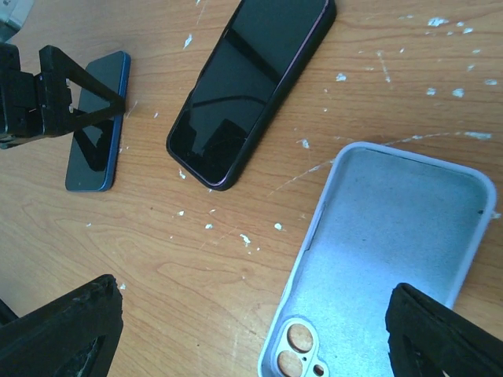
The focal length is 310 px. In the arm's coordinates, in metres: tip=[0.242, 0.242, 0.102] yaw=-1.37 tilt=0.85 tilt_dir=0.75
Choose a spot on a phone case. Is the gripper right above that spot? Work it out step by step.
Phone case: at (402, 216)
Where the gripper would land: (341, 273)
Offset right in the image: about 0.035 m
Offset up in the image: about 0.031 m
Image right, in the arm's axes = (cos(yaw), sin(yaw)) = (cos(-1.37), sin(-1.37)) = (0.199, -0.980)
Image up, in the arm's axes = (-sin(yaw), cos(yaw)) = (0.980, 0.199)
Move = offset right * image right + offset up * image up = 0.035 * (0.199, -0.980) + 0.031 * (0.980, 0.199) = (0.037, -0.028) m
Target = tip + move = (0.242, 0.242) + (0.037, -0.028) = (0.279, 0.214) m
Length of the move = sqrt(0.037^2 + (-0.028)^2) = 0.046 m
Lined up (within 0.02 m)? 0.046 >= 0.02, so no
